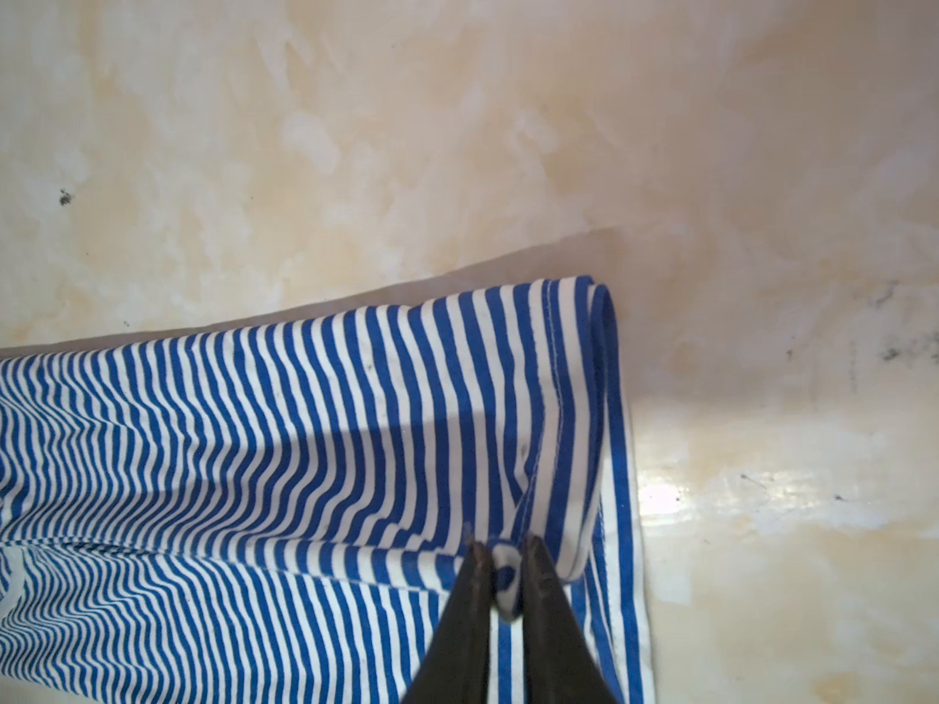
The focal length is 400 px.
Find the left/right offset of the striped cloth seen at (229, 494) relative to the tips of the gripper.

Approximately 127 mm left.

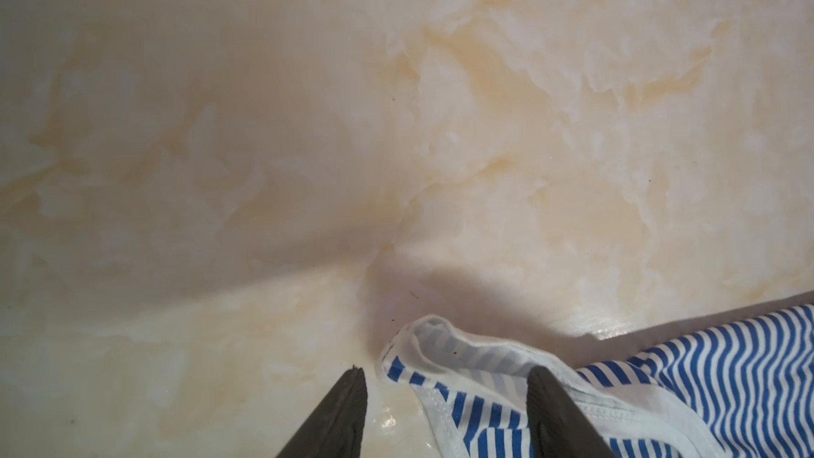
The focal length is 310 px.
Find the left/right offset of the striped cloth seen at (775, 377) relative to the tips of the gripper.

Approximately 206 mm right.

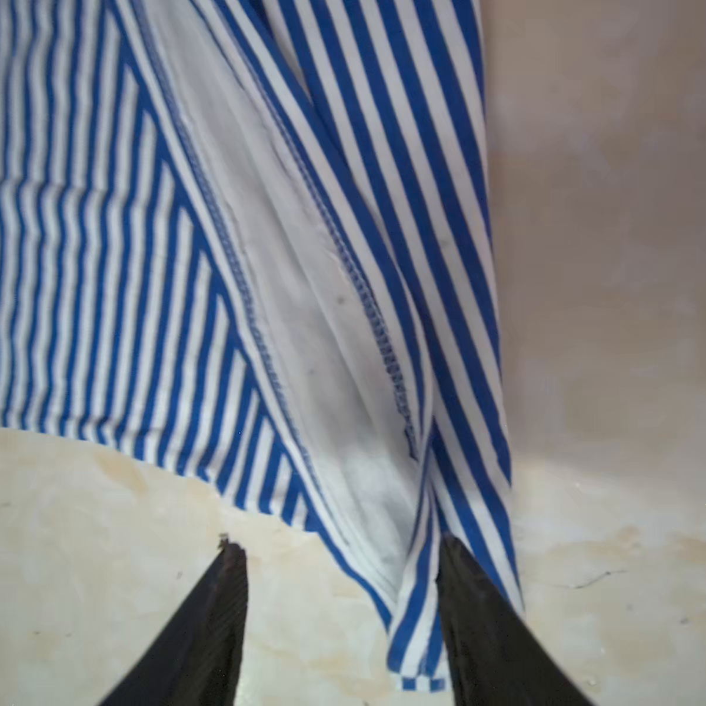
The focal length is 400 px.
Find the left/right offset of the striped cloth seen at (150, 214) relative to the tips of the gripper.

Approximately 73 mm left.

